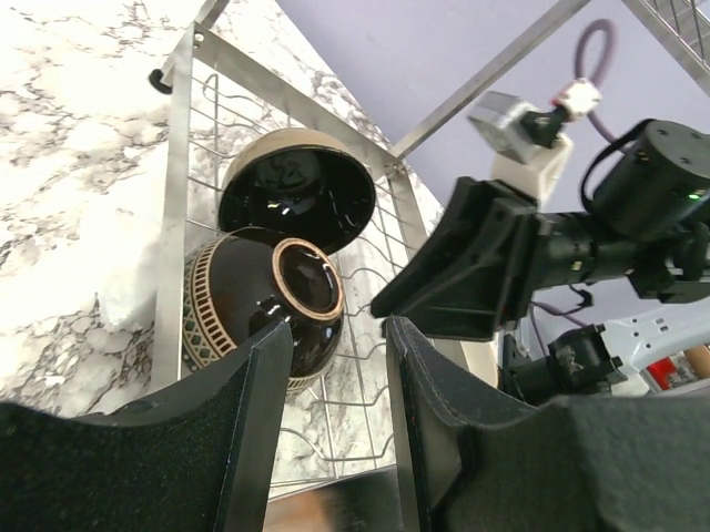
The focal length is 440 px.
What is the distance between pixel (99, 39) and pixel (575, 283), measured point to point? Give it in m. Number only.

0.443

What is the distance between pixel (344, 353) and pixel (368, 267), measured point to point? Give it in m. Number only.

0.135

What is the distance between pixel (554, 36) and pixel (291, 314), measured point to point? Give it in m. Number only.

0.658

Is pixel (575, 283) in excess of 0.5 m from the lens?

No.

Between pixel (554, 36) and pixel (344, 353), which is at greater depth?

pixel (554, 36)

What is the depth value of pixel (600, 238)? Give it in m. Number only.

0.305

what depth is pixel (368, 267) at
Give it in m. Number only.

0.514

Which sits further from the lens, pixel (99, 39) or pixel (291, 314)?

pixel (99, 39)

